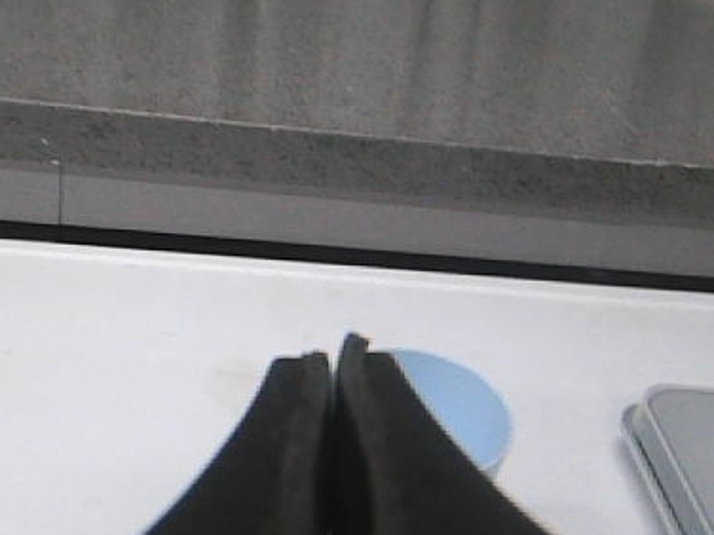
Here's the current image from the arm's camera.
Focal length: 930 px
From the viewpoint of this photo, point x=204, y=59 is 64 cm away.
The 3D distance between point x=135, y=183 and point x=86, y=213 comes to 4 cm.
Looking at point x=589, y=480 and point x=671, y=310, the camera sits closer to point x=589, y=480.
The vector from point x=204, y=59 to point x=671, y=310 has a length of 36 cm.
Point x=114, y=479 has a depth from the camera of 42 cm.
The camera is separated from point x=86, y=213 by 58 cm.
